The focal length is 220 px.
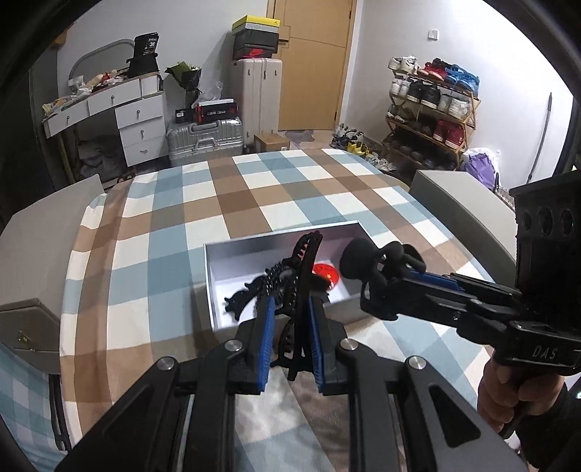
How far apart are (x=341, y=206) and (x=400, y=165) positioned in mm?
1435

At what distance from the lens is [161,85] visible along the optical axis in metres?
1.064

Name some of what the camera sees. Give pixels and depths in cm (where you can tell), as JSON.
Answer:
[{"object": "grey box", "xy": [212, 291]}, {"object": "long black hair clip", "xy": [300, 291], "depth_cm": 12.3}, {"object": "checked bench", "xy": [167, 232], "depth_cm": 31.1}]

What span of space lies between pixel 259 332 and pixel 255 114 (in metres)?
1.609

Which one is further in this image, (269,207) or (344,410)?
(269,207)

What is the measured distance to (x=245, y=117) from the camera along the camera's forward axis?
4.370ft

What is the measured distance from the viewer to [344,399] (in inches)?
6.86

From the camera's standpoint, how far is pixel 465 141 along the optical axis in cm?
97.6

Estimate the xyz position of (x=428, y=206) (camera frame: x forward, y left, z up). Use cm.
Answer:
(45.9, -33.0, 10.2)

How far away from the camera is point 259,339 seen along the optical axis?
3.24 inches

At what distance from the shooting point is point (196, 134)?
1.112 meters

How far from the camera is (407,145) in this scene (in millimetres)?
1365

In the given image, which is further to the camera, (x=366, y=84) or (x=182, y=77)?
(x=366, y=84)

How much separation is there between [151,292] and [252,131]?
58.98 inches

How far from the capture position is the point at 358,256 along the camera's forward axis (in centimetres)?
13.7

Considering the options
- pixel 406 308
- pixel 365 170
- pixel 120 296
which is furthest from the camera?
pixel 365 170

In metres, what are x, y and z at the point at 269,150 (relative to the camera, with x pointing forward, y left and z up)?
(1.319, 0.137, 0.622)

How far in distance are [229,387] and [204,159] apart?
4.609 feet
